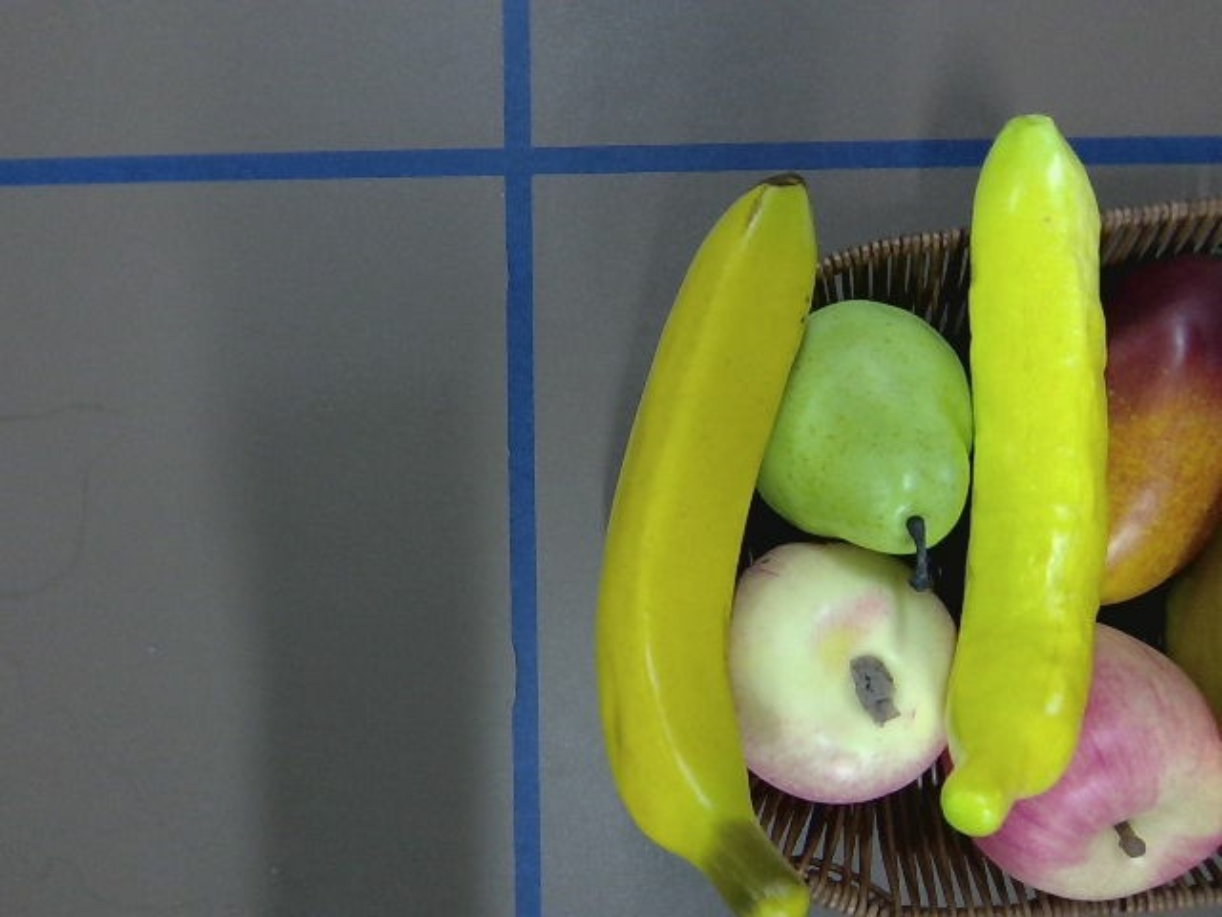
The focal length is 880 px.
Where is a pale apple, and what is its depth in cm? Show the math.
Pixel: (841, 667)
Endpoints: (829, 803), (850, 546)
Apparent size = √((850 − 829)² + (803 − 546)²) = 258 px
Actual size ≈ 7.7 cm
Depth = focal length × actual size / apparent size = 880 × 7.7 / 258 = 26.3 cm
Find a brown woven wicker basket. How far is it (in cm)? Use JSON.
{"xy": [886, 872], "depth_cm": 30.5}
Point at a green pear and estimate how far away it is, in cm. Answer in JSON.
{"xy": [871, 421], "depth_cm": 25.2}
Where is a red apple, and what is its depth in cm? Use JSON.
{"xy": [1098, 793], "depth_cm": 25.1}
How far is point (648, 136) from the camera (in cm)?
32.9
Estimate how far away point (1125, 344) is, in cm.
27.3
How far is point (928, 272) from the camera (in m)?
0.295
